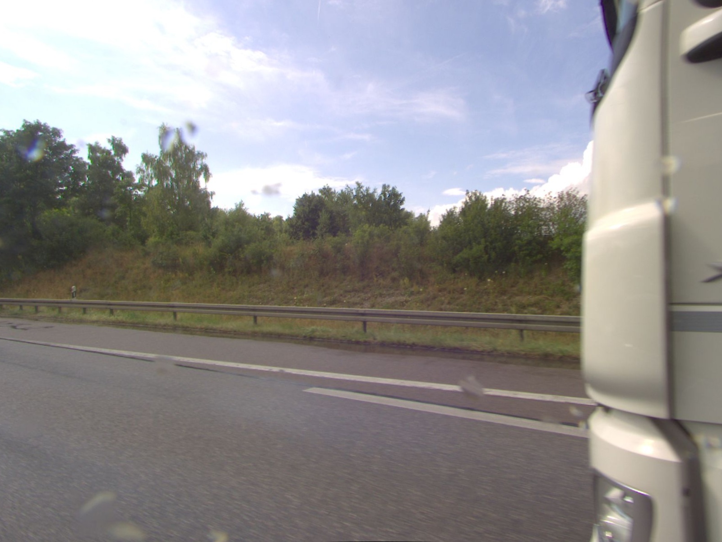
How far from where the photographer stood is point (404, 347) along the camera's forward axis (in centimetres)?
990

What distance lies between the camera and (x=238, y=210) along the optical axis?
51841mm

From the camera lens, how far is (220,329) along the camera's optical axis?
13.5 metres

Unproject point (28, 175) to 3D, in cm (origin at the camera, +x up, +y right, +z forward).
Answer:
(665, -2403, 3330)

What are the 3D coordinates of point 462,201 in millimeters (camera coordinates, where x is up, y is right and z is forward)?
(2956, 4537, 19558)

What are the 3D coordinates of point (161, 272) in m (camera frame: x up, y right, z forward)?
(-0.08, -12.53, 28.55)

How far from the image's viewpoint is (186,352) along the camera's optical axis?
9624 mm

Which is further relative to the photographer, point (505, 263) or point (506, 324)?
point (505, 263)

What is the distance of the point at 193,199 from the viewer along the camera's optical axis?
58.2m

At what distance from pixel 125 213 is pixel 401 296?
34446mm

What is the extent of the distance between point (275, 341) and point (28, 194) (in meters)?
31.4

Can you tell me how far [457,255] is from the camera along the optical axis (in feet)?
59.3

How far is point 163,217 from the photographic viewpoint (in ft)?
189

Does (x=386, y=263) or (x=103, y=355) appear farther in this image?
(x=386, y=263)

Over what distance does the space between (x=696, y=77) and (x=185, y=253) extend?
1175 inches

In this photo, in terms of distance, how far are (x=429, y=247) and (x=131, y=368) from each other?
13.4 m

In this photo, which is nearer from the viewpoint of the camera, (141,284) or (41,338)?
(41,338)

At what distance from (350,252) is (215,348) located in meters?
11.8

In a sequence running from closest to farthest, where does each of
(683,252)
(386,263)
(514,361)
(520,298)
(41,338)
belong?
(683,252) → (514,361) → (41,338) → (520,298) → (386,263)

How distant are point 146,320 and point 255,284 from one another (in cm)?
785

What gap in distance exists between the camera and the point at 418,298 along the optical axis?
17510 mm

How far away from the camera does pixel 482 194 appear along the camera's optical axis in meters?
19.2

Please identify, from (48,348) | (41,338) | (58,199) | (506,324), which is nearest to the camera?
(506,324)
